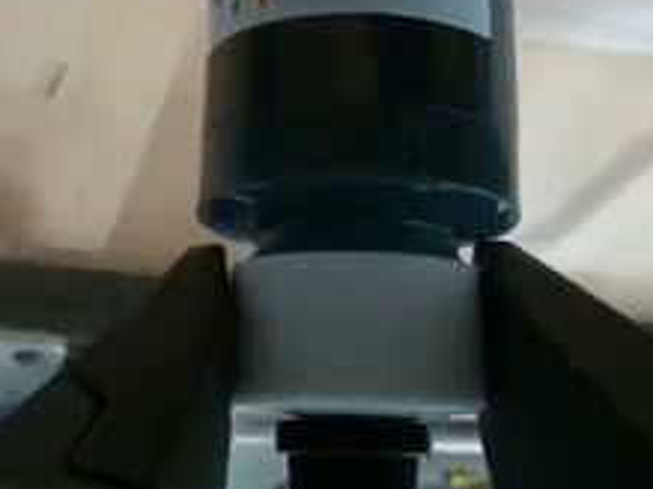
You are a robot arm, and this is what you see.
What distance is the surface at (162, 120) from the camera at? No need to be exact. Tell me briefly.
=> Around 23 centimeters.
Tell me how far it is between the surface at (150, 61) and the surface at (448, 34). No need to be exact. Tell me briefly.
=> Roughly 12 centimeters in a straight line.
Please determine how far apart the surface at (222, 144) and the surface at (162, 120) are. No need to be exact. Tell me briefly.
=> Looks like 13 centimeters.
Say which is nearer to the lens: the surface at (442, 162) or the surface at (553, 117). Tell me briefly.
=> The nearer one is the surface at (442, 162).
